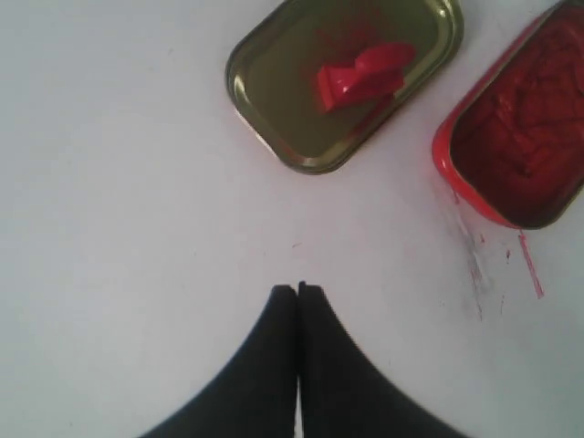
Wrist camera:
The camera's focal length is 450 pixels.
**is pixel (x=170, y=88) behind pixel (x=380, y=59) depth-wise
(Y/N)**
Y

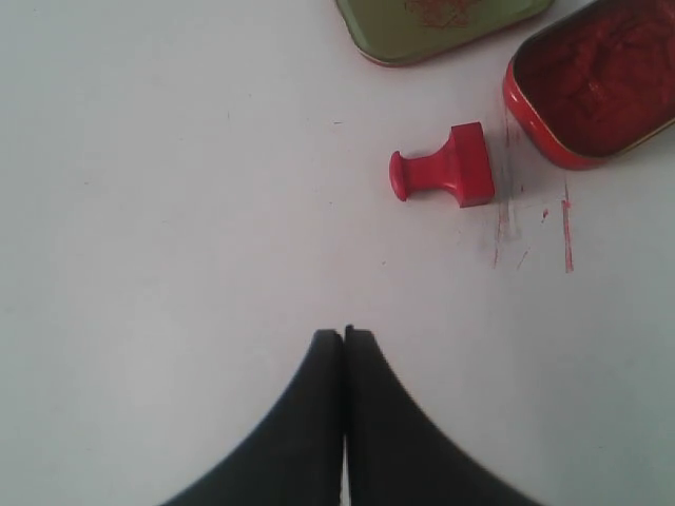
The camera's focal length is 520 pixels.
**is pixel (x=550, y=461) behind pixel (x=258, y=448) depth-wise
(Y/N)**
Y

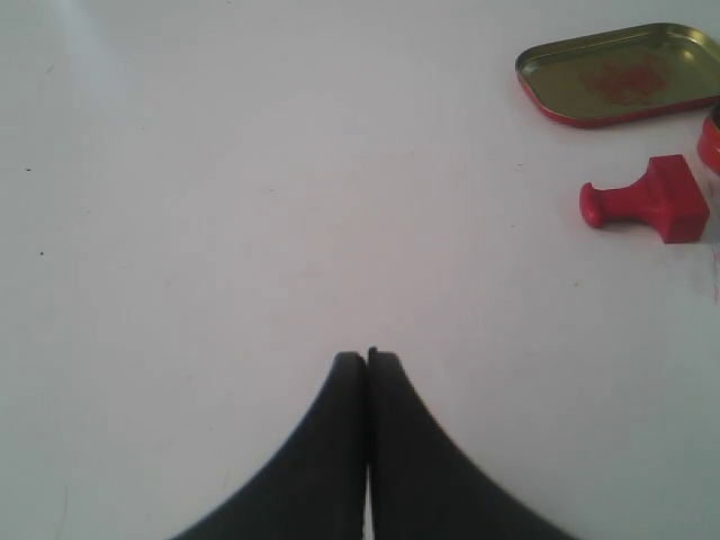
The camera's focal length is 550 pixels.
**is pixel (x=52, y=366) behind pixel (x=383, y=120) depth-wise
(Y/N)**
N

